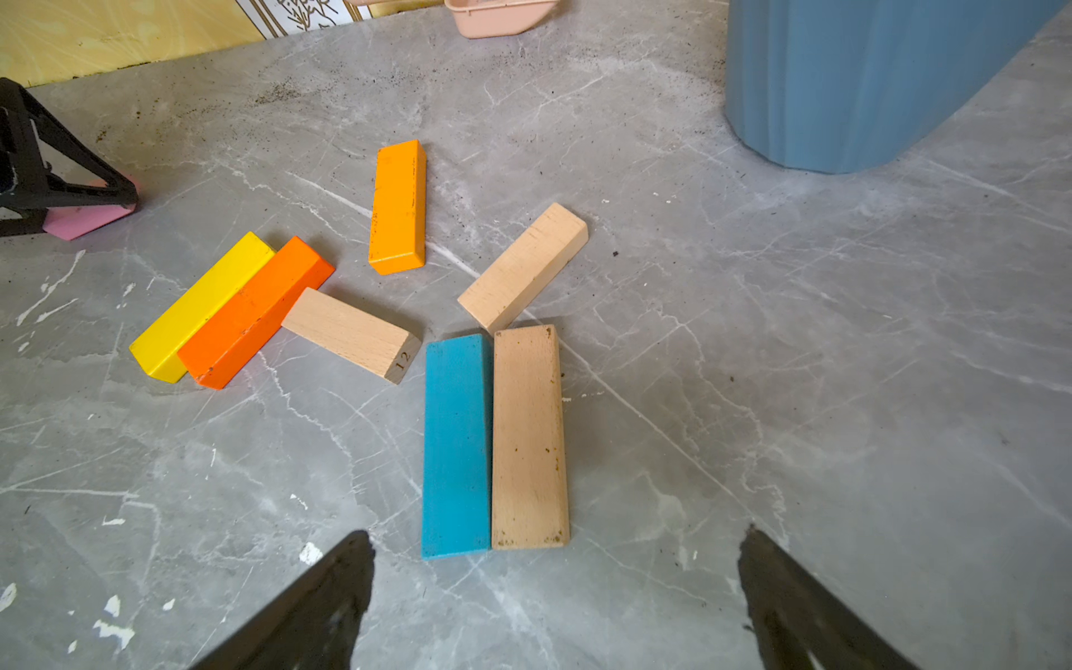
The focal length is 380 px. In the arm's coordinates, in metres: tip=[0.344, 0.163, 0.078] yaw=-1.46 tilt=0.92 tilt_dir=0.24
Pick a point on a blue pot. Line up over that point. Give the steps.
Blue pot: pixel (846, 75)
Going straight down, the gripper lands at: (577, 543)
Error right in the picture ~ 0.121 m
Error up in the picture ~ 0.161 m
Picture right, in the arm's axes = (cos(yaw), sin(yaw)) = (cos(-1.46), sin(-1.46)) = (0.111, -0.994)
Picture up, in the arm's axes = (-sin(yaw), cos(yaw)) = (0.994, 0.111)
Move = error right * picture right + error up * picture up = 0.121 * (0.111, -0.994) + 0.161 * (0.994, 0.111) = (0.173, -0.102) m
New position = tip + move = (0.344, 0.163) + (0.173, -0.102) = (0.517, 0.061) m
Distance to move = sqrt(0.173**2 + (-0.102)**2) = 0.201 m
Lined up already (within 0.02 m)? 0.201 >= 0.02, so no
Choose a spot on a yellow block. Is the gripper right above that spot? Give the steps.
Yellow block: pixel (158, 345)
Going straight down, the gripper lands at: (577, 543)
Error right in the picture ~ -0.240 m
Error up in the picture ~ 0.094 m
Picture right, in the arm's axes = (cos(yaw), sin(yaw)) = (cos(-1.46), sin(-1.46)) = (0.111, -0.994)
Picture up, in the arm's axes = (-sin(yaw), cos(yaw)) = (0.994, 0.111)
Move = error right * picture right + error up * picture up = -0.240 * (0.111, -0.994) + 0.094 * (0.994, 0.111) = (0.067, 0.249) m
New position = tip + move = (0.344, 0.163) + (0.067, 0.249) = (0.411, 0.412) m
Distance to move = sqrt(0.067**2 + 0.249**2) = 0.258 m
Lined up (within 0.02 m)? 0.258 >= 0.02, so no
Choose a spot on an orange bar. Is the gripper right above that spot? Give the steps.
Orange bar: pixel (229, 340)
Going straight down, the gripper lands at: (577, 543)
Error right in the picture ~ -0.192 m
Error up in the picture ~ 0.093 m
Picture right, in the arm's axes = (cos(yaw), sin(yaw)) = (cos(-1.46), sin(-1.46)) = (0.111, -0.994)
Picture up, in the arm's axes = (-sin(yaw), cos(yaw)) = (0.994, 0.111)
Move = error right * picture right + error up * picture up = -0.192 * (0.111, -0.994) + 0.093 * (0.994, 0.111) = (0.071, 0.201) m
New position = tip + move = (0.344, 0.163) + (0.071, 0.201) = (0.415, 0.364) m
Distance to move = sqrt(0.071**2 + 0.201**2) = 0.213 m
Lined up (within 0.02 m)? 0.213 >= 0.02, so no
